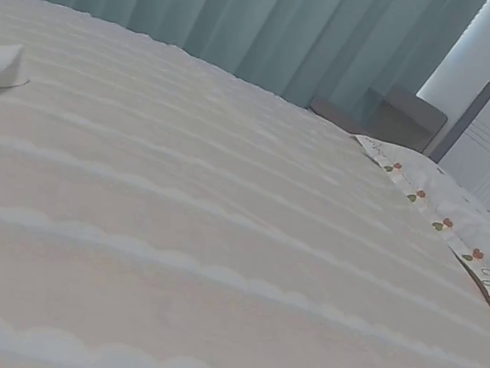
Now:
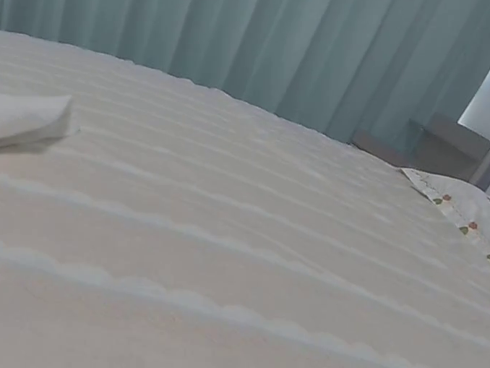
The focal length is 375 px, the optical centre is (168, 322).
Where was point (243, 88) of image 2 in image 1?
[202, 48]
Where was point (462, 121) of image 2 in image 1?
[420, 94]
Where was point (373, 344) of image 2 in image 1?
[308, 294]
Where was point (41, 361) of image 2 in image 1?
out of view
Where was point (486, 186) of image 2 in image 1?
[438, 158]
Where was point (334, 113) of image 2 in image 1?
[292, 78]
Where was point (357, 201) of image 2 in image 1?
[306, 163]
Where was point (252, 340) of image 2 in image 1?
[187, 283]
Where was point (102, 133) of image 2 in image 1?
[52, 84]
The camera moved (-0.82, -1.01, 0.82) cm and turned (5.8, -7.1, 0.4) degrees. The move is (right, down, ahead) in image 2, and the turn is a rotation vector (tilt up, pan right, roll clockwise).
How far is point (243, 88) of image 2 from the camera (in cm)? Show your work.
Match in image 1: (202, 48)
Lens distortion: too large to triangulate
Depth by eye ≈ 110.7 cm
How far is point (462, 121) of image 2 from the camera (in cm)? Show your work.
Match in image 1: (420, 94)
Lens distortion: too large to triangulate
Depth by eye ≈ 110.2 cm
